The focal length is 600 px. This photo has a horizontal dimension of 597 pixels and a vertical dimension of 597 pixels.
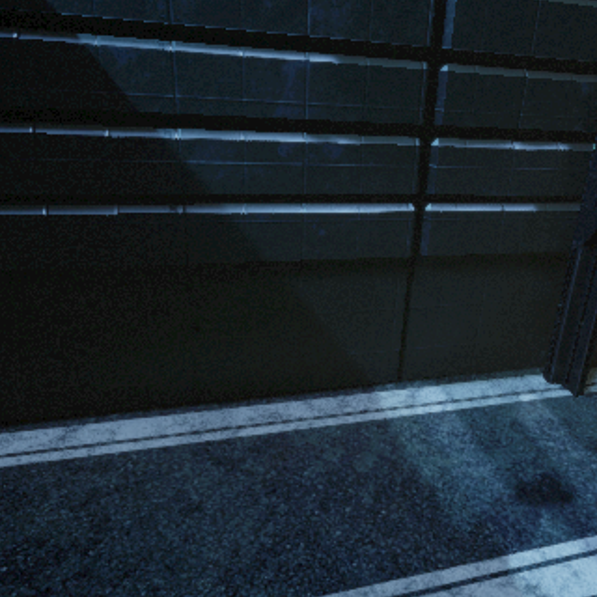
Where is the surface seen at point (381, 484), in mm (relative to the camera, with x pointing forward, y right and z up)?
(7627, 1120, -2410)

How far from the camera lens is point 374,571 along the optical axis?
6396 millimetres

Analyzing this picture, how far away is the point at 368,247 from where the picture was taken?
8405 millimetres

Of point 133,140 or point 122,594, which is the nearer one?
point 122,594

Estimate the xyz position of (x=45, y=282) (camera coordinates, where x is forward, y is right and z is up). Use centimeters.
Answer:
(815, -304, 19)

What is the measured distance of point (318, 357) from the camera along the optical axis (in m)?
9.28

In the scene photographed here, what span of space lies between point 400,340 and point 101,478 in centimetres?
456

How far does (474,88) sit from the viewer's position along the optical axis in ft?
25.2

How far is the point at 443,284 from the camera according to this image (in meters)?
9.11

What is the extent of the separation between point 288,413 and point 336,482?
1650 millimetres

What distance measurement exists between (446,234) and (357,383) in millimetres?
2833

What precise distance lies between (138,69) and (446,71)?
12.1 feet

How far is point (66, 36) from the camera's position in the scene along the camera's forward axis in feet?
22.6

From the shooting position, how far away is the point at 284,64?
23.8ft

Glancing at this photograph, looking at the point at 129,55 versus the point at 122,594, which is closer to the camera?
the point at 122,594

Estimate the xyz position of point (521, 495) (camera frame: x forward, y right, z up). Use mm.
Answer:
(7345, 2921, -2570)

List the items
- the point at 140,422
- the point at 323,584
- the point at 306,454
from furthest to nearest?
the point at 140,422 → the point at 306,454 → the point at 323,584

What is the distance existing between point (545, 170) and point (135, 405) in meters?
6.88

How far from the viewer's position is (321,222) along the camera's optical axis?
8150 millimetres

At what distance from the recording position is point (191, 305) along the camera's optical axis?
338 inches

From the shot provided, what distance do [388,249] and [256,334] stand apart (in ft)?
7.55

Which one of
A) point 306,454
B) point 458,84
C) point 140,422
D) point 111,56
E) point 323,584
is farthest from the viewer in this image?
point 140,422

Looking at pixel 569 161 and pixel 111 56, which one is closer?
pixel 111 56
